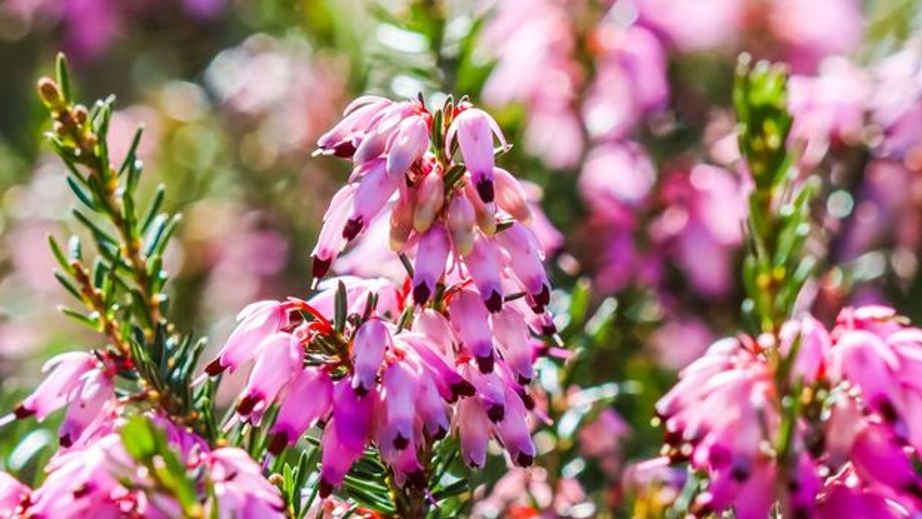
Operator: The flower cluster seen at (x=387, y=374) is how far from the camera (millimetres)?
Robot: Approximately 195 millimetres.
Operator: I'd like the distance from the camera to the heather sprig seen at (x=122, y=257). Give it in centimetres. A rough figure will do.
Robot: Around 22 centimetres.
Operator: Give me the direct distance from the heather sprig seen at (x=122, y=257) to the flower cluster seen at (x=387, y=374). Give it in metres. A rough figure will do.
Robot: Roughly 0.03 metres.
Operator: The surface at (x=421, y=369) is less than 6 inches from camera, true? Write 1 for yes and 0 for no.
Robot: 0
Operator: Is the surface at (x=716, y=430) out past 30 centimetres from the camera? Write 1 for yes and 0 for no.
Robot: 0
